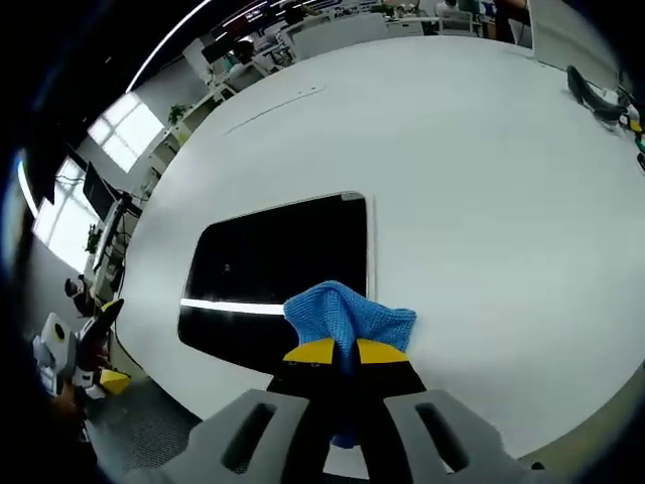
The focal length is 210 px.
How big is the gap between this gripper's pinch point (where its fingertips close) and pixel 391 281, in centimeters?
4.6

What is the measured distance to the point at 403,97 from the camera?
0.26 m

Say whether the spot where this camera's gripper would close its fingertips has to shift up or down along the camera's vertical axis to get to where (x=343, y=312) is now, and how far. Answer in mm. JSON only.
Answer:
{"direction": "up", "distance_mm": 19}

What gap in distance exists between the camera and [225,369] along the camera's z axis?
155 millimetres

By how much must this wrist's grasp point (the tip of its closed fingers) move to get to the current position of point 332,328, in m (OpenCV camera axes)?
(-0.013, -0.010, -0.019)

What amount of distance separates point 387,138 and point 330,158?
7.2 cm

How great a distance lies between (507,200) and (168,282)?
436mm

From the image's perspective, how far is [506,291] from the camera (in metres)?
0.11

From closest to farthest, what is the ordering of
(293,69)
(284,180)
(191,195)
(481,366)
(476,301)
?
(481,366) < (476,301) < (284,180) < (191,195) < (293,69)

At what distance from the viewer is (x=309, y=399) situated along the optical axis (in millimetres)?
59

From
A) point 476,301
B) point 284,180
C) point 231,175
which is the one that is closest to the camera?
point 476,301

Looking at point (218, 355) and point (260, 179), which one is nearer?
point (218, 355)

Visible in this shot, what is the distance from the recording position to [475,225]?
0.463 feet

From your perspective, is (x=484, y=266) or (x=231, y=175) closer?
(x=484, y=266)

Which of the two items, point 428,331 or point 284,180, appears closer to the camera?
point 428,331

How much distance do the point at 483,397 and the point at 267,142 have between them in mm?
420

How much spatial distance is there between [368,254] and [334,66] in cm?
64.1

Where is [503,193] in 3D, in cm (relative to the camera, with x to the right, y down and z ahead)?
(15.2, -4.7, 14.2)

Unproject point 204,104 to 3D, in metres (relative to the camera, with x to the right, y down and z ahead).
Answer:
(-2.387, -2.584, 2.676)

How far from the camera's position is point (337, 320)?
110mm

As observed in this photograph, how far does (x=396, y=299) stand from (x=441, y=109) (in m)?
0.26

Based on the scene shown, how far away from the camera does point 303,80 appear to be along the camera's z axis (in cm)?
47.3

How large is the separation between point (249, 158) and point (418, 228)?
29.2 centimetres

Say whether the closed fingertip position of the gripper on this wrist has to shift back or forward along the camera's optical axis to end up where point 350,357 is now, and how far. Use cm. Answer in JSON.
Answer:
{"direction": "back", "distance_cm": 3.2}

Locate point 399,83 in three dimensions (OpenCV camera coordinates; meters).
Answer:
(0.119, -0.298, 0.291)

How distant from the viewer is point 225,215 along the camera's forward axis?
260 mm

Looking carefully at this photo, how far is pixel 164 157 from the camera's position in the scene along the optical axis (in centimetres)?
295.8
